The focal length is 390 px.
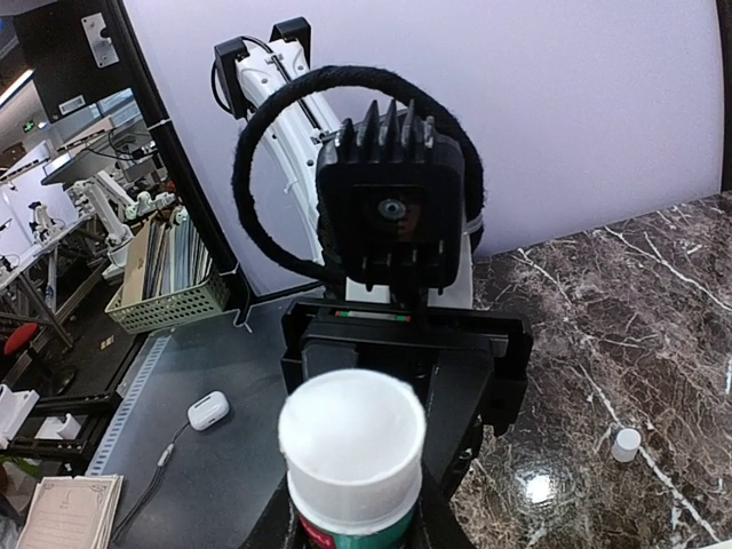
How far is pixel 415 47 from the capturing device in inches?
19.10

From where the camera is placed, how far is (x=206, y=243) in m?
0.64

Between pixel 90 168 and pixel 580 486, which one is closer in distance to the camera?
pixel 580 486

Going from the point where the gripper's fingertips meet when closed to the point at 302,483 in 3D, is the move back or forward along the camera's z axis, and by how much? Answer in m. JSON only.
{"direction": "back", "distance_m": 0.042}

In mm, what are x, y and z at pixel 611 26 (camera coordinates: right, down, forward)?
(402, -391, 439)

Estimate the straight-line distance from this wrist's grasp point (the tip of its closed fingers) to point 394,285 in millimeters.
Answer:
57

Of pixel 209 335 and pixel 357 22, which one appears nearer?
pixel 357 22

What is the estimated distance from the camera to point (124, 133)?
2.255 feet

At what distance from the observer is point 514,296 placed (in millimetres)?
505

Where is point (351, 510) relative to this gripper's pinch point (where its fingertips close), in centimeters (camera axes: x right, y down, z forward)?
(-0.1, -1.7, -4.2)

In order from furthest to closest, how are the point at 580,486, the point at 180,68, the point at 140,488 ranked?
the point at 180,68, the point at 140,488, the point at 580,486

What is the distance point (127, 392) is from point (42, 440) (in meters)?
0.20

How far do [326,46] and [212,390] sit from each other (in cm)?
52.0

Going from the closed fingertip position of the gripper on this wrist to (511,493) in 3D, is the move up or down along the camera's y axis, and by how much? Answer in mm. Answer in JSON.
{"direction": "down", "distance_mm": 139}

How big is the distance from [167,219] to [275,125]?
2.846 ft

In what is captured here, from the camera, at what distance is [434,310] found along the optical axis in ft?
0.50

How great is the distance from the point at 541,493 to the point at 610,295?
11.22 inches

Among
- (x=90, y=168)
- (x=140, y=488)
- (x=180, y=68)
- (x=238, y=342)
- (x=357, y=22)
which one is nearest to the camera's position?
(x=140, y=488)

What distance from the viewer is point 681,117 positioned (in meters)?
0.50

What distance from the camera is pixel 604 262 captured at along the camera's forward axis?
0.49 m

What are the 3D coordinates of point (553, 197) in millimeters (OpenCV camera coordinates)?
(332, -132, 596)

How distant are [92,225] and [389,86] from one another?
13.661ft

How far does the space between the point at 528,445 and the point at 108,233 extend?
1232mm

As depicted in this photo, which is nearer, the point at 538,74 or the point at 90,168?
the point at 538,74

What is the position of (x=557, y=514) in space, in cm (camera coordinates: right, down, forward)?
(16.9, 20.0, 25.7)

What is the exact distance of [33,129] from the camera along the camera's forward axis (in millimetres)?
3170

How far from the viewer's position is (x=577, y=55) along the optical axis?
1.546ft
